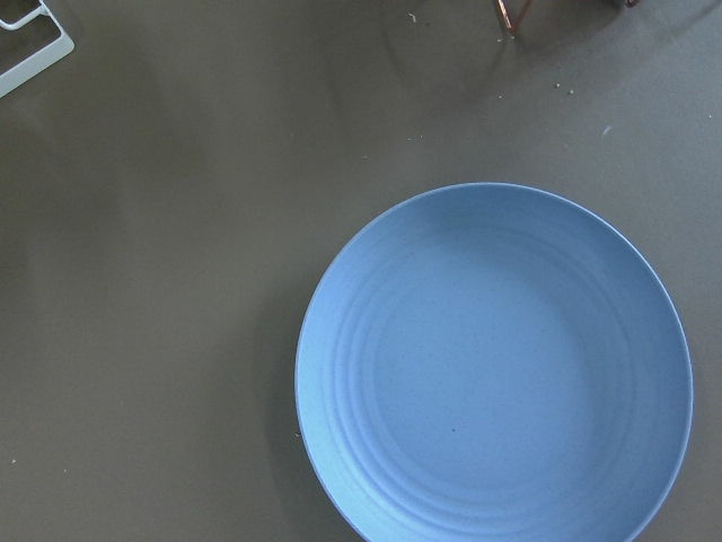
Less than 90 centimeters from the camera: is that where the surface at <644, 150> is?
yes
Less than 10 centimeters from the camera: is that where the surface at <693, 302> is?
no
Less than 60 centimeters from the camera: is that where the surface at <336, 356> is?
yes
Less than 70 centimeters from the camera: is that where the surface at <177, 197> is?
yes
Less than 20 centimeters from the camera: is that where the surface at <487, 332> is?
no
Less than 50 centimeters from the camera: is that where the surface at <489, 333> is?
yes
